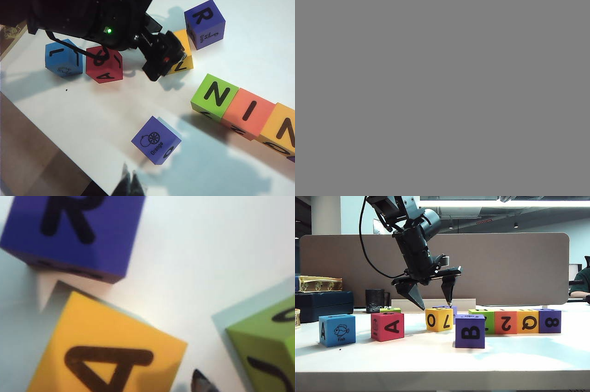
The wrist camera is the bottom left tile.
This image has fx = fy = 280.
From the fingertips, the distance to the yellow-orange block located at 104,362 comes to 9 mm.
